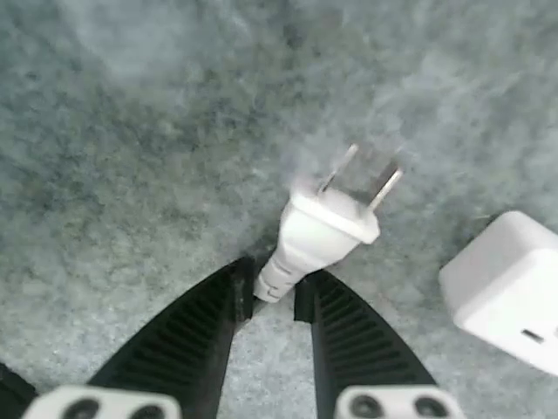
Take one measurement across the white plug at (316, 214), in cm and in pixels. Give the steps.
Actual size ≈ 2.2 cm
Edges: (295, 181), (343, 257)
Apparent size = sqrt((343 - 295)^2 + (257 - 181)^2) = 90 px
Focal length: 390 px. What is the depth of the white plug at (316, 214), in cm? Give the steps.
Distance from the camera = focal length * actual size / apparent size = 390 * 2.2 / 90 = 9.5 cm
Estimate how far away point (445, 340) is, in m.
0.132
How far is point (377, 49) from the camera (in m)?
0.082
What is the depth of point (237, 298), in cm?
11.3
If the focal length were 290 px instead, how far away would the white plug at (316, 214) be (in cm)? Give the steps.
Distance from the camera = focal length * actual size / apparent size = 290 * 2.2 / 90 = 7.1 cm
